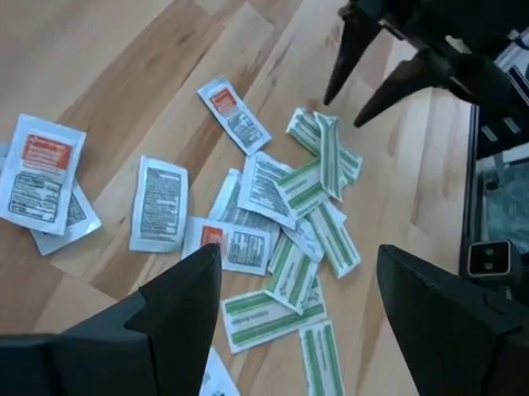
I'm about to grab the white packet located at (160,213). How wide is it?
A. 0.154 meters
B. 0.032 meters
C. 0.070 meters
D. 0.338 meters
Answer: B.
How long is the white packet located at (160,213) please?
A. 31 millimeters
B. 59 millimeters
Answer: B.
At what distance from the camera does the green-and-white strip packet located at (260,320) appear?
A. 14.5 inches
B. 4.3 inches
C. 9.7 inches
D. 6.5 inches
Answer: C.
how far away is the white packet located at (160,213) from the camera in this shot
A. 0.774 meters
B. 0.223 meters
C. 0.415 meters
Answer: B.
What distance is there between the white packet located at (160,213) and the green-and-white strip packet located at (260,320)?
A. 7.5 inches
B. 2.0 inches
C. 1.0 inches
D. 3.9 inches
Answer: D.
